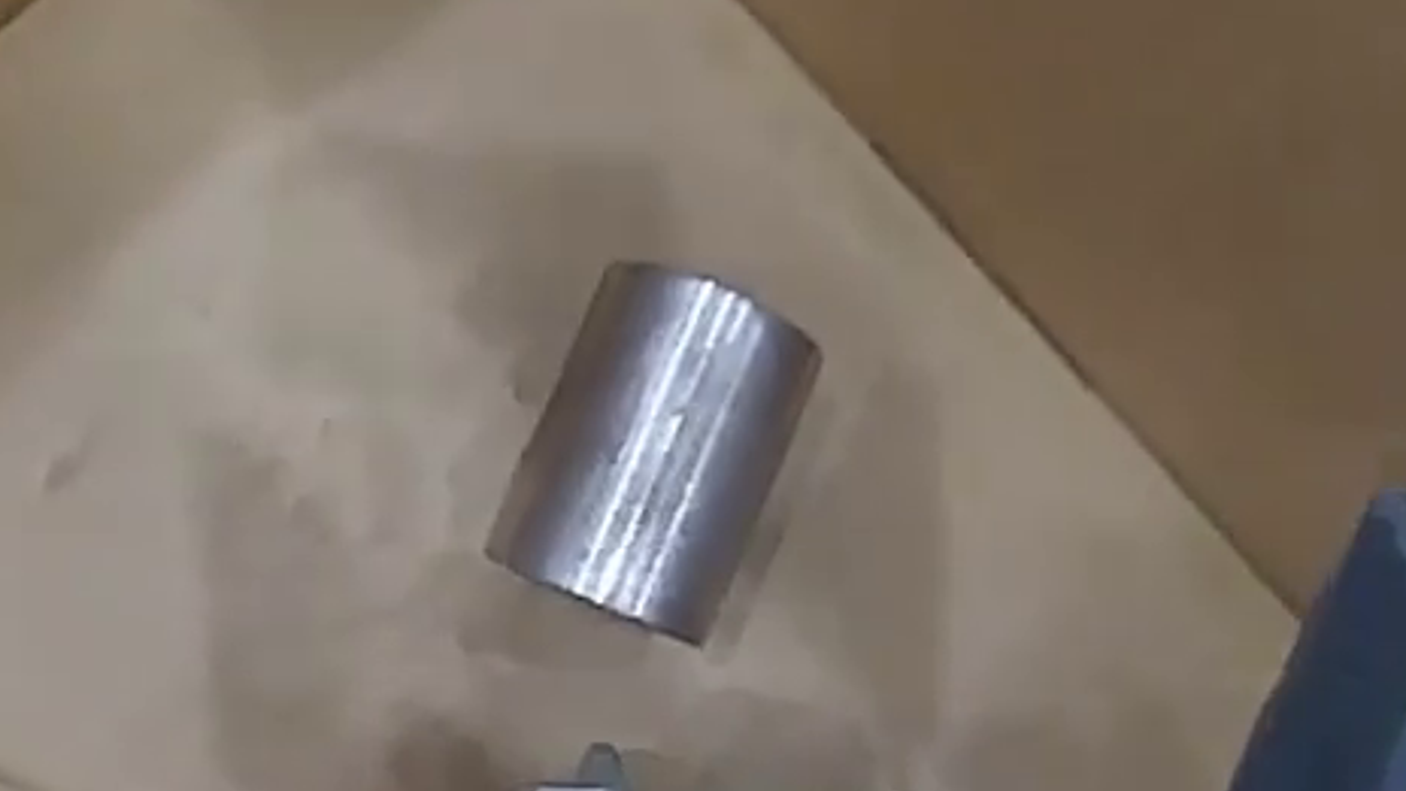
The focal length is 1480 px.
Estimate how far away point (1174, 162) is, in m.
0.189
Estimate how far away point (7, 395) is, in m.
0.238
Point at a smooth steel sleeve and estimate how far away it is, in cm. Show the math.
Location: (659, 459)
Opposite edges: (586, 612), (733, 289)
Apparent size = sqrt((733 - 586)**2 + (612 - 289)**2) = 355 px
Real size ~ 5.2 cm
Distance from the camera = focal length * real size / apparent size = 1480 * 5.2 / 355 = 21.7 cm
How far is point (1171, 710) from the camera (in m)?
0.259
